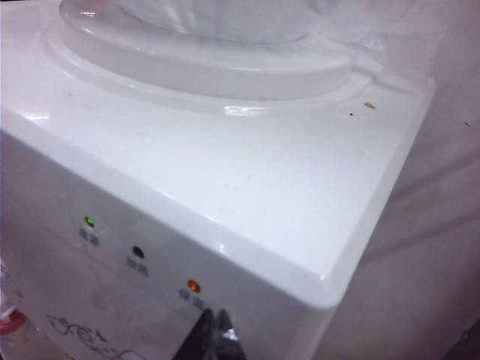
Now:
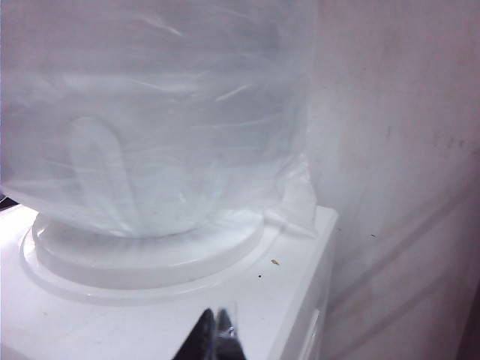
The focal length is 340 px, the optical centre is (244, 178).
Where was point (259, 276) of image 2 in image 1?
[351, 114]
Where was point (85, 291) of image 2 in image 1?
[124, 82]
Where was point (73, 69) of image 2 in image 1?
out of view
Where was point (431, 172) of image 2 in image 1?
out of view
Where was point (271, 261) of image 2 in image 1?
[365, 104]
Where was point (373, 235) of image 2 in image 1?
[467, 124]
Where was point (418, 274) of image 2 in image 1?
out of view
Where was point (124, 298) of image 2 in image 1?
[175, 98]
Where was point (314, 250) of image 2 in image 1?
[418, 107]
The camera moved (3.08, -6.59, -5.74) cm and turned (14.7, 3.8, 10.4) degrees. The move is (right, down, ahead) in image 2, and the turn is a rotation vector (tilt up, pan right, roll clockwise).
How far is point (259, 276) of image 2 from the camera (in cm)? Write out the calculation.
Match in image 1: (351, 114)
Lens distortion: small
Without the rotation = (351, 114) rotated by (-14.7, -3.8, -10.4) degrees = (320, 186)
Parallax in y = 186 − 276 = -90 px
Pixels from centre = 186 − 178 = 8 px
Depth = (focal length × move down − pixels from centre × move ahead) ÷ parallax = (340 × (-6.59) − 8 × (-5.74)) ÷ (-90) = (-2240.6 − (-45.92)) ÷ (-90) = -2194.68 ÷ (-90) = 24.4 cm
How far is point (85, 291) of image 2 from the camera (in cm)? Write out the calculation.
Match in image 1: (124, 82)
Lens distortion: small
Without the rotation = (124, 82) rotated by (-14.7, -3.8, -10.4) degrees = (95, 195)
Parallax in y = 195 − 291 = -96 px
Pixels from centre = 195 − 178 = 17 px
Depth = (focal length × move down − pixels from centre × move ahead) ÷ parallax = (340 × (-6.59) − 17 × (-5.74)) ÷ (-96) = (-2240.6 − (-97.58)) ÷ (-96) = -2143.02 ÷ (-96) = 22.3 cm
